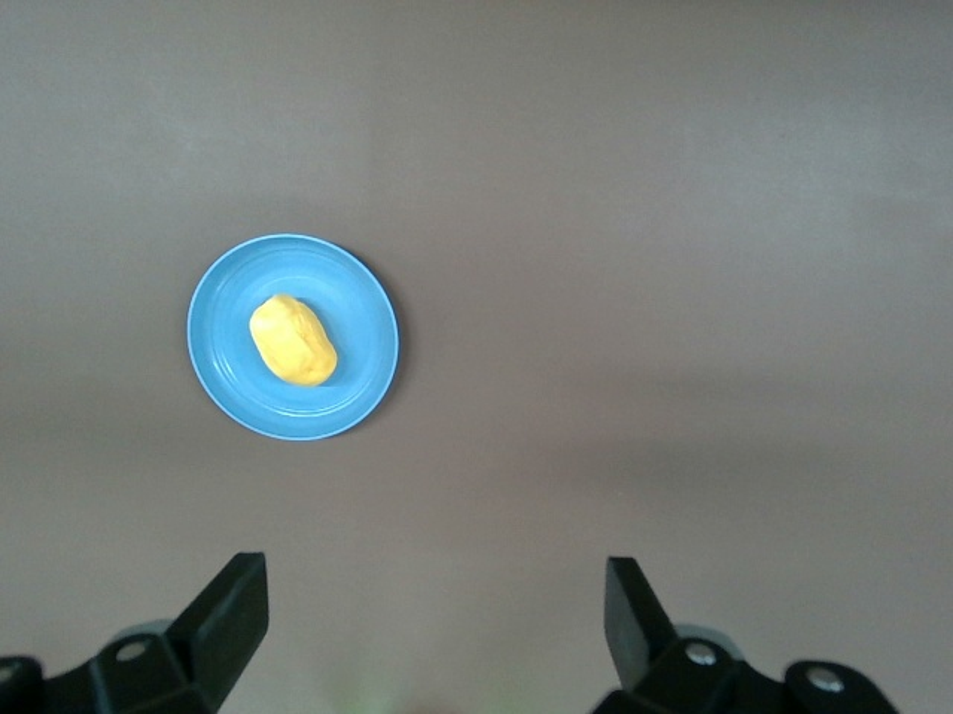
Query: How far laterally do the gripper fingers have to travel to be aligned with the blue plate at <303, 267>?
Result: 6.0 inches to the left
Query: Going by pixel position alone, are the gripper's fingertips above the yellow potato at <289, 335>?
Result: nope
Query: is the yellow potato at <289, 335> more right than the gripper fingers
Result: nope
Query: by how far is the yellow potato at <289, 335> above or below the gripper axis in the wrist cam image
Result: 1.6 inches up
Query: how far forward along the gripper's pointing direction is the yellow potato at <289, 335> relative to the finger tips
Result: about 14.1 inches
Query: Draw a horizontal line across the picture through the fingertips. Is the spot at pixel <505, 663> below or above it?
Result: below
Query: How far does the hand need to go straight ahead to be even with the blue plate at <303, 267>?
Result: about 15.7 inches
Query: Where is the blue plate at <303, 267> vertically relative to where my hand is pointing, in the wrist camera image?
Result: 4.0 inches up
